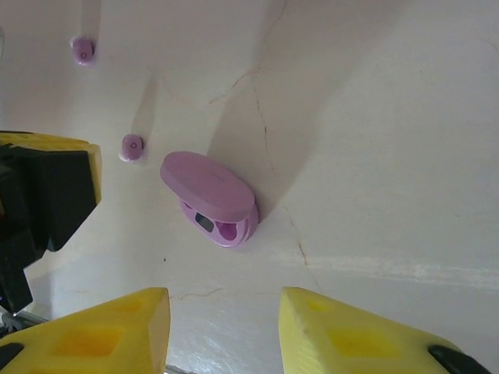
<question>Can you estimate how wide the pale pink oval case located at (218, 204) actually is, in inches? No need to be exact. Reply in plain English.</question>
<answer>The pale pink oval case located at (218, 204) has a width of 3 inches.</answer>
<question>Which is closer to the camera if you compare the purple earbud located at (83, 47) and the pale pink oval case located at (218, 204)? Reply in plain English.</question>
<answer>Of the purple earbud located at (83, 47) and the pale pink oval case located at (218, 204), the camera is closer to the pale pink oval case.</answer>
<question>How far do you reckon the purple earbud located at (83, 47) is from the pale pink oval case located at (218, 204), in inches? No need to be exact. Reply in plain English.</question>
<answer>The 3D distance between the purple earbud located at (83, 47) and the pale pink oval case located at (218, 204) comes to 7 inches.</answer>
